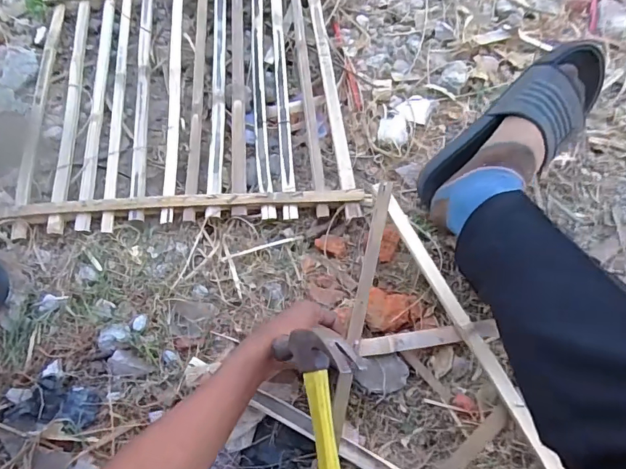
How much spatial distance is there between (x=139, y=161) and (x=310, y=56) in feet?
1.09

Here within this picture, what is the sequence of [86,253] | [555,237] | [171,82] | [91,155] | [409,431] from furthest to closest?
[171,82], [91,155], [86,253], [409,431], [555,237]

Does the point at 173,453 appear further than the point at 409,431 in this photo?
No

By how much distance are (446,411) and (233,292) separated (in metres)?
0.29

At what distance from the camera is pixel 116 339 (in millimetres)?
509

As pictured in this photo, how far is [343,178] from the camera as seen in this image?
0.63 metres

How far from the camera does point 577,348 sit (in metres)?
0.33

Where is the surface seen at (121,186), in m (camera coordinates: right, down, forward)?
(-0.282, -0.069, 0.622)

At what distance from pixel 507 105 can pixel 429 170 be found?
0.12 metres

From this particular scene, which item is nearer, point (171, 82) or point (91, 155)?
point (91, 155)

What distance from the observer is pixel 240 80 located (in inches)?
28.17

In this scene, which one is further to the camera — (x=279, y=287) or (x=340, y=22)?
(x=340, y=22)

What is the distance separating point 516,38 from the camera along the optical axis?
31.62 inches

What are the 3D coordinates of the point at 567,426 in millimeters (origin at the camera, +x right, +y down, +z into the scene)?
(176, 135, 318)

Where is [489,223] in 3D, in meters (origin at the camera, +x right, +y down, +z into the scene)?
(0.185, -0.010, 0.491)

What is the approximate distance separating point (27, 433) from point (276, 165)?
0.47 meters

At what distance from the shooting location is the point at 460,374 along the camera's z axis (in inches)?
20.18

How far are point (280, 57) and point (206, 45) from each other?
0.13 m

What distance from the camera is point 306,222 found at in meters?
0.62

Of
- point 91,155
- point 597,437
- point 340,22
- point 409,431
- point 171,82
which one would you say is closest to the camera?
point 597,437

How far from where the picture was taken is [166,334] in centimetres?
52.0

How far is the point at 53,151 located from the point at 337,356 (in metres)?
0.55

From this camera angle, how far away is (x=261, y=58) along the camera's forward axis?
74.4 centimetres
